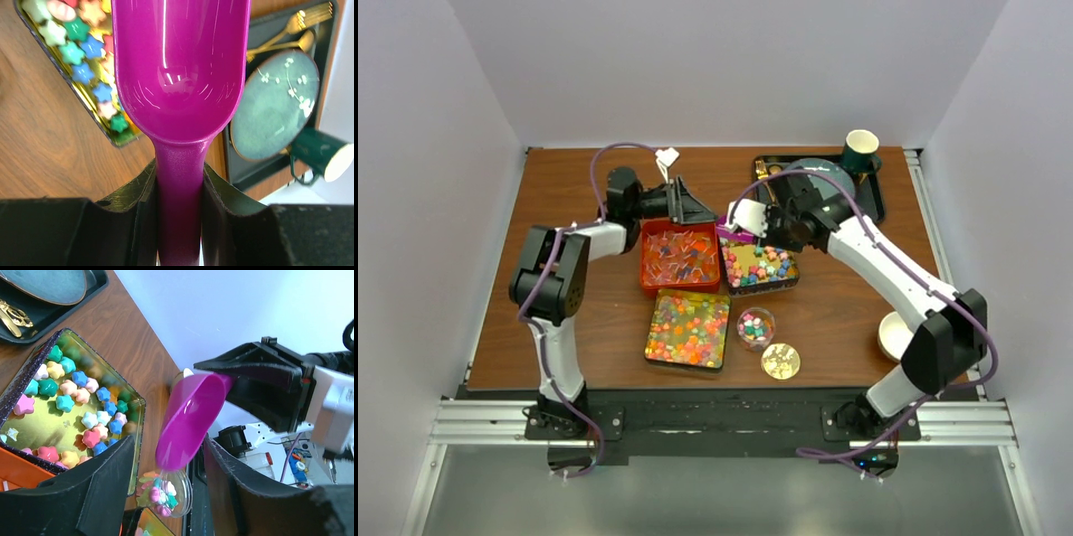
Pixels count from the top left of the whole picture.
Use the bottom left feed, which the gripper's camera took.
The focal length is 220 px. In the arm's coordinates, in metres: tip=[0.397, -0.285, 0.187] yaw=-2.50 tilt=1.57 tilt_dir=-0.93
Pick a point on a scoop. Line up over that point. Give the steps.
Scoop: at (191, 420)
Going straight down, the gripper lands at: (31, 490)
Gap right in the image ≈ 0.052 m
Gap up in the image ≈ 0.055 m
Image right, in the arm's axes = (cos(yaw), sin(yaw)) = (cos(-2.50), sin(-2.50)) = (-0.801, -0.598)
Image up, in the arm's axes = (-sin(yaw), cos(yaw)) = (0.598, -0.801)
Move = gap right × image right + gap up × image up = 0.052 × (-0.801, -0.598) + 0.055 × (0.598, -0.801) = (-0.009, -0.075) m
Target = tip + move = (0.397, -0.285) + (-0.009, -0.075) = (0.388, -0.360) m
Distance to move = √((-0.009)² + (-0.075)²) = 0.076 m
Already lined up (within 0.02 m)? 0.076 ≥ 0.02, so no
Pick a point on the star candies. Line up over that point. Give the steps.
Star candies: at (64, 403)
Going straight down, the gripper lands at: (31, 490)
Gap right in the image ≈ -0.012 m, after correcting for the viewing angle (in raw pixels, the point is right of the landing spot)
Gap up in the image ≈ 0.099 m
Image right, in the arm's axes = (cos(yaw), sin(yaw)) = (cos(-2.50), sin(-2.50)) = (-0.801, -0.598)
Image up, in the arm's axes = (-sin(yaw), cos(yaw)) = (0.598, -0.801)
Move = gap right × image right + gap up × image up = -0.012 × (-0.801, -0.598) + 0.099 × (0.598, -0.801) = (0.069, -0.072) m
Target = tip + move = (0.397, -0.285) + (0.069, -0.072) = (0.466, -0.357) m
Distance to move = √(0.069² + (-0.072)²) = 0.100 m
Already lined up (within 0.02 m)? 0.100 ≥ 0.02, so no
